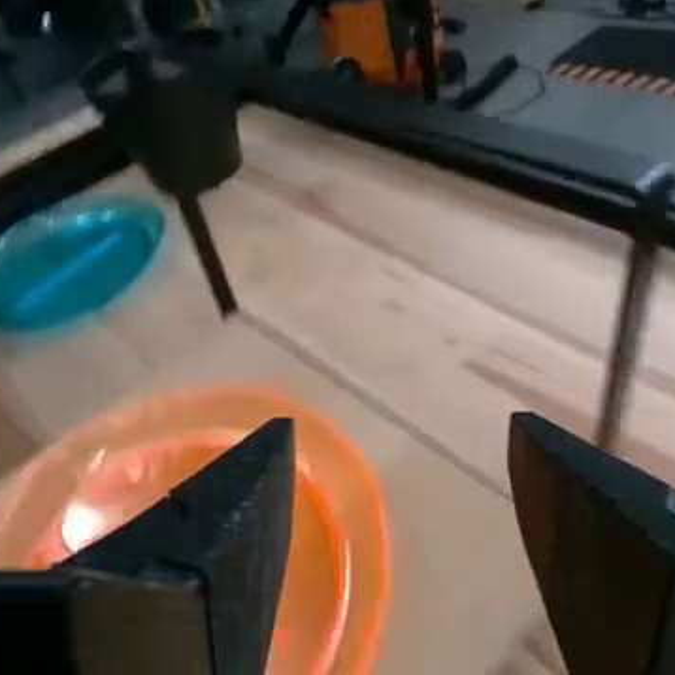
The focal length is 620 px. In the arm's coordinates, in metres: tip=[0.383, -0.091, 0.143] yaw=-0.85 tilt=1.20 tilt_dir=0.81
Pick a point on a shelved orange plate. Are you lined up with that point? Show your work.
Shelved orange plate: pixel (108, 491)
Spot straight below the gripper: (460, 659)
Offset right in the picture ≈ -0.129 m
Offset up in the picture ≈ 0.071 m
Picture right, in the arm's axes = (cos(yaw), sin(yaw)) = (cos(-0.85), sin(-0.85)) = (0.660, -0.751)
Picture up, in the arm's axes = (-sin(yaw), cos(yaw)) = (0.751, 0.660)
Move = offset right * picture right + offset up * picture up = -0.129 * (0.660, -0.751) + 0.071 * (0.751, 0.660) = (-0.032, 0.144) m
Goal = tip + move = (0.383, -0.091) + (-0.032, 0.144) = (0.351, 0.053) m
Length of the move = sqrt((-0.032)^2 + 0.144^2) = 0.148 m
Lined up (within 0.02 m)? 0.148 >= 0.02, so no
